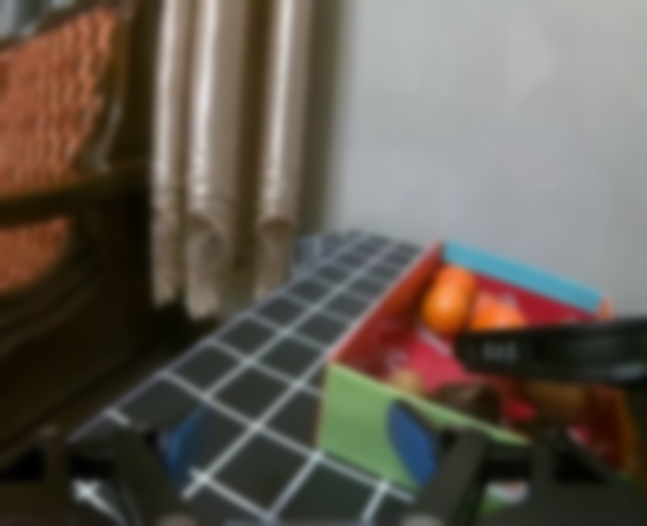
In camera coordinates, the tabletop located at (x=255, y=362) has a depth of 0.272 m.
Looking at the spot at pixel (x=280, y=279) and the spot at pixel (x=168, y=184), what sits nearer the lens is the spot at pixel (x=168, y=184).
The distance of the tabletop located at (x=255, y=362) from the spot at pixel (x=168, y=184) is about 0.337 m.
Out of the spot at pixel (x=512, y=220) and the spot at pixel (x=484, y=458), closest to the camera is the spot at pixel (x=484, y=458).
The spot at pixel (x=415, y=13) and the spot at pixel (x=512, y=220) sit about 0.307 m from each other.
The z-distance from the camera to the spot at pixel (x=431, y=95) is 0.512 m.
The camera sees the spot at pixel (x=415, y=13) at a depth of 0.484 m.
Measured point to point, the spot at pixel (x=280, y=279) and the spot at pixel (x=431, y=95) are 0.336 m apart.
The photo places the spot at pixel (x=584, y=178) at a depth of 0.448 m.
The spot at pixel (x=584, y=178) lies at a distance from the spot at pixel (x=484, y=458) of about 0.496 m.
